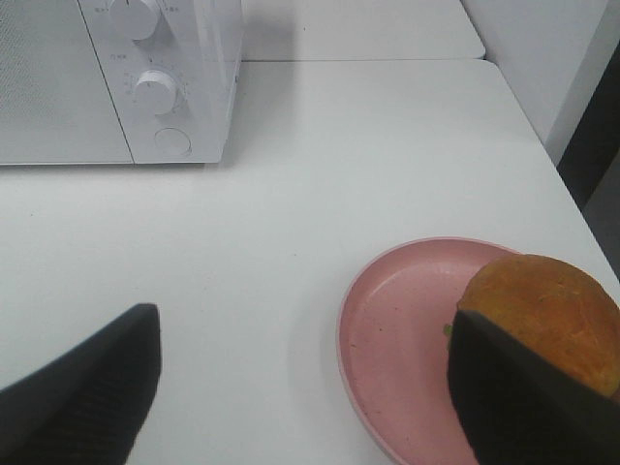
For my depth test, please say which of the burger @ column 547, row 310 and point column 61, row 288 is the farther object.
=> Point column 61, row 288.
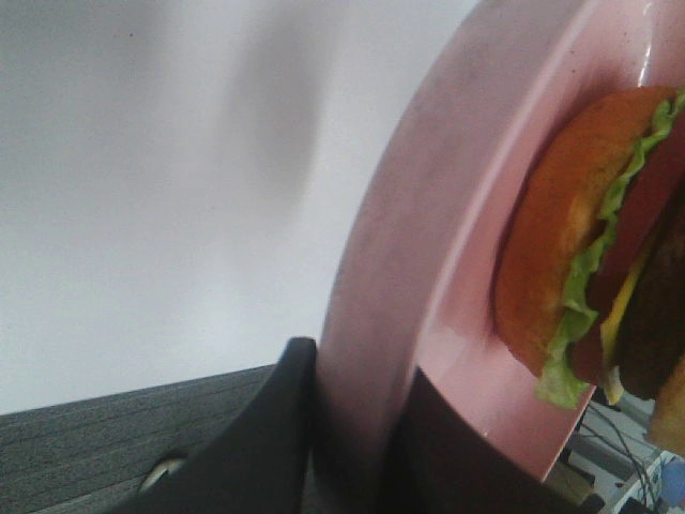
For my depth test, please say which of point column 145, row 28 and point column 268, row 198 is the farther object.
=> Point column 268, row 198.
